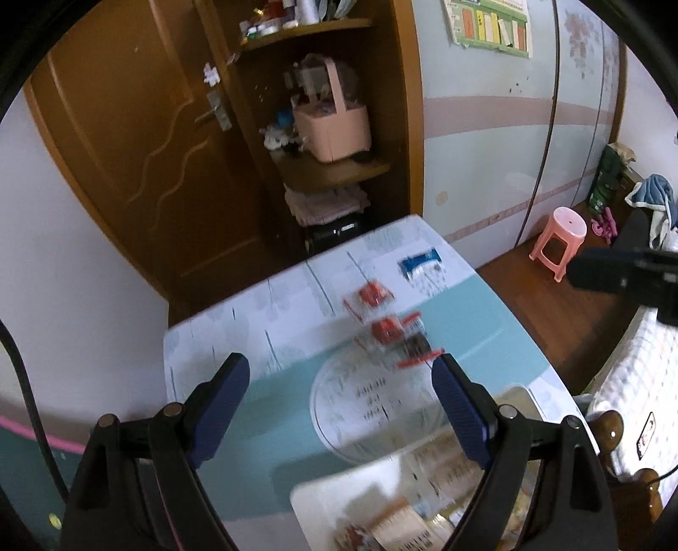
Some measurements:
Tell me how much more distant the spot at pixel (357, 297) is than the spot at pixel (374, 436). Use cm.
Roughly 13.7cm
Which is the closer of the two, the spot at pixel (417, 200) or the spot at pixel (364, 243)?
The spot at pixel (364, 243)
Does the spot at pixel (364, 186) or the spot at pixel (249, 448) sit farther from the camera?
The spot at pixel (364, 186)
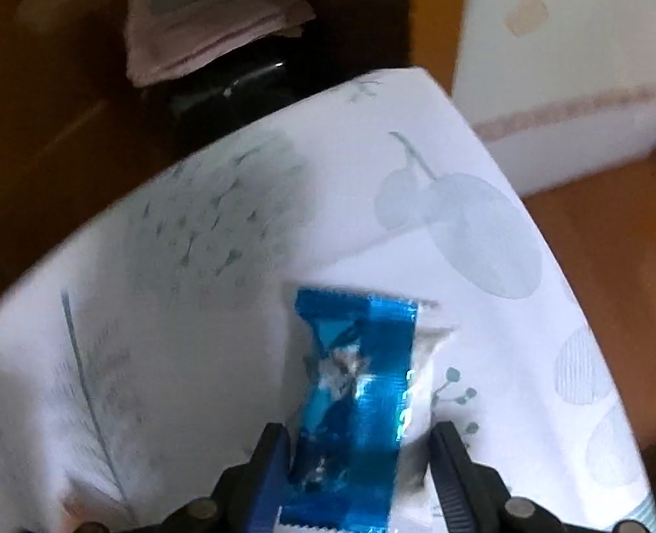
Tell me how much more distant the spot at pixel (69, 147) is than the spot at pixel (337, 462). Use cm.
Roughly 80.5cm
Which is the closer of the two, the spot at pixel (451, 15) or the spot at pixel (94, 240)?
The spot at pixel (94, 240)
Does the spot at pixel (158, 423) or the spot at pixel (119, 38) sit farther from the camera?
The spot at pixel (119, 38)
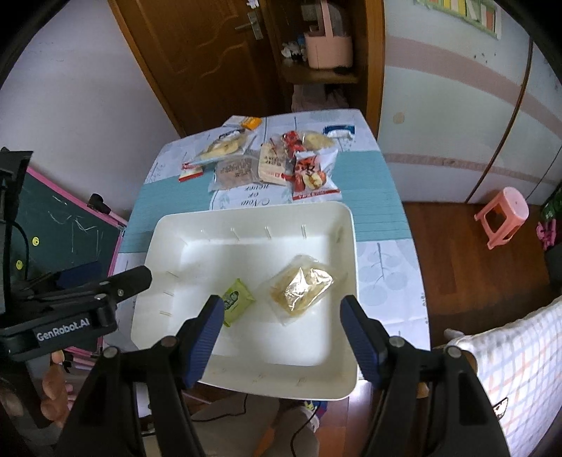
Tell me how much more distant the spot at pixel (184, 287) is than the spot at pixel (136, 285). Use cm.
Roughly 23.5cm
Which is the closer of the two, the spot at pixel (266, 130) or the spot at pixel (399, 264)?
The spot at pixel (399, 264)
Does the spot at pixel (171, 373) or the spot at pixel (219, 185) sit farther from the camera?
The spot at pixel (219, 185)
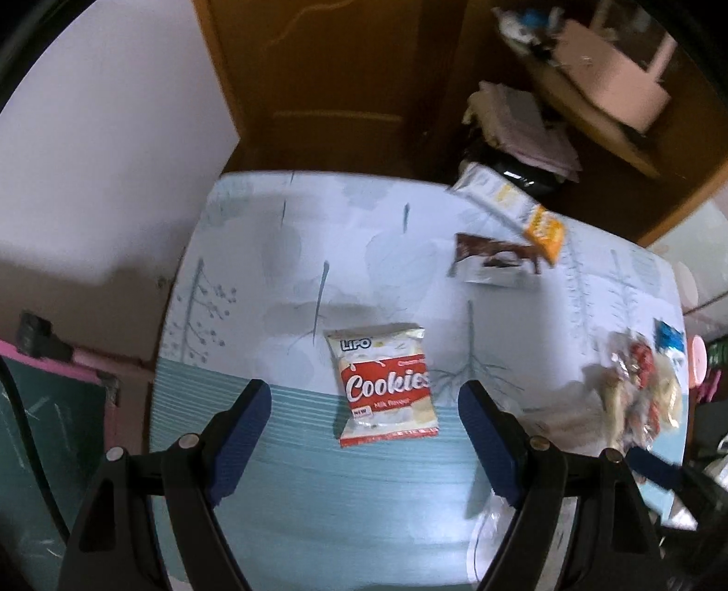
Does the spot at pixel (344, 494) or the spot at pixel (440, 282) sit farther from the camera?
The spot at pixel (440, 282)
